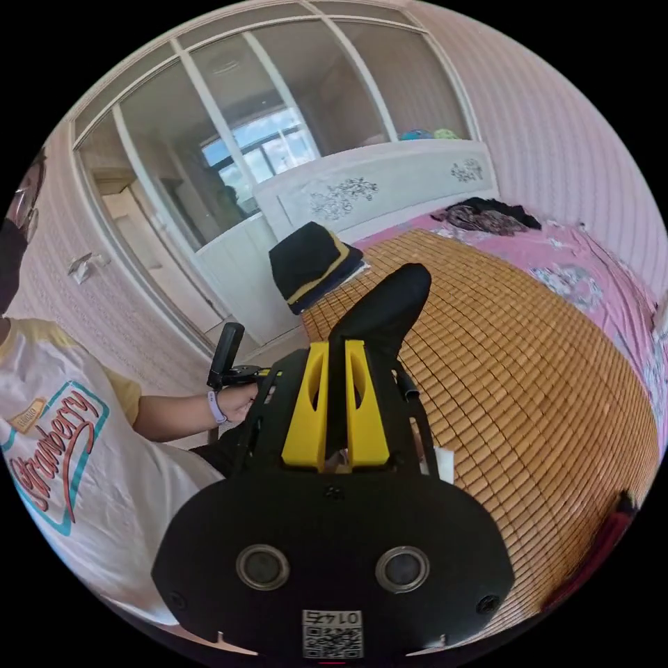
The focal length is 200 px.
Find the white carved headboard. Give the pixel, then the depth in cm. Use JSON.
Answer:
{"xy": [376, 184], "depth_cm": 106.0}

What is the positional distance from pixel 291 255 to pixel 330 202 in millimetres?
571

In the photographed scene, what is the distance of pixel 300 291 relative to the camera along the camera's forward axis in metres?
0.885

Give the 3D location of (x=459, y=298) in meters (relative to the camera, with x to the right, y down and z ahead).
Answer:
(0.463, -0.160, 0.638)

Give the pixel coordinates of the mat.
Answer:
(529,389)

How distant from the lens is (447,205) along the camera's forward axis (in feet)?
3.969

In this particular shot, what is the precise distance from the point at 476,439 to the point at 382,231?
1377 millimetres

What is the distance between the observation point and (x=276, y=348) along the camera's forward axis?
196.3cm

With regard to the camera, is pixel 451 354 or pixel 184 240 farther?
pixel 184 240

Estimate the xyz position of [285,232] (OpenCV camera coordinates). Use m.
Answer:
(-0.331, -0.714, 1.139)

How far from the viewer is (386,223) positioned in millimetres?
1240

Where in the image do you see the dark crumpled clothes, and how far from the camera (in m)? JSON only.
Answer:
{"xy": [486, 215], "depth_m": 0.886}

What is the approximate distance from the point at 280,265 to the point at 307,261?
0.515 ft

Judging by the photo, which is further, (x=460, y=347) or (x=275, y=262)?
(x=275, y=262)

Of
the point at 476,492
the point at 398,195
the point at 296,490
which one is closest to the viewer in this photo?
the point at 296,490

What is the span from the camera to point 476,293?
624 millimetres

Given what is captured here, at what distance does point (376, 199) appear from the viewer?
3.685 ft

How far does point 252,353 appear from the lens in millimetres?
1993

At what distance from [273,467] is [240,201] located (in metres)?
1.613

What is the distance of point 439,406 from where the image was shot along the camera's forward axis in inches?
17.20
